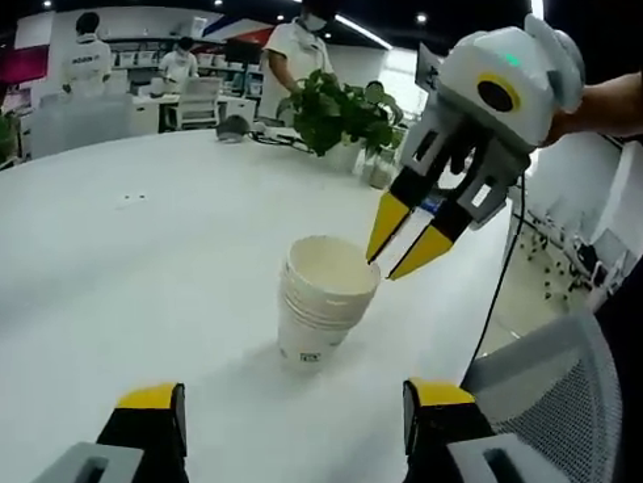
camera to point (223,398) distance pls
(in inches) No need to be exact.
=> It's 8 in away.
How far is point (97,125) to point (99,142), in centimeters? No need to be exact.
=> Close to 7 cm.
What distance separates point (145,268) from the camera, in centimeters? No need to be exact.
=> That's 31 cm.
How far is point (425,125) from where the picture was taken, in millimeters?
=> Looks like 180 mm.
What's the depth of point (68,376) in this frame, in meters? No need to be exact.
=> Somewhere near 0.16 m.
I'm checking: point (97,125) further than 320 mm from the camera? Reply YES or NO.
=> YES
